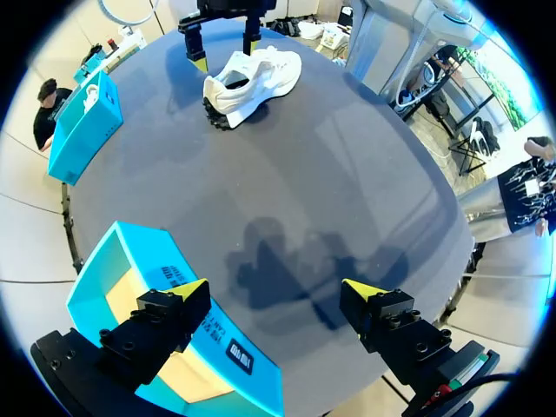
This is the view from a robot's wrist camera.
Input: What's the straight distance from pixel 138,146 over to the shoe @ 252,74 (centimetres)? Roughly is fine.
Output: 33 cm
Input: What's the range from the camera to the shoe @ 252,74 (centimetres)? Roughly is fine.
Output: 28 cm
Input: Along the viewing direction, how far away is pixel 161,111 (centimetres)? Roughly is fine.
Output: 37 cm
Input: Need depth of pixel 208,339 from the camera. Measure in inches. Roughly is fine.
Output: 8 in
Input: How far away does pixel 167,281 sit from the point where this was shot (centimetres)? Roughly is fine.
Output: 21 cm
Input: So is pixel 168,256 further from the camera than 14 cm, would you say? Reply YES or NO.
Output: YES
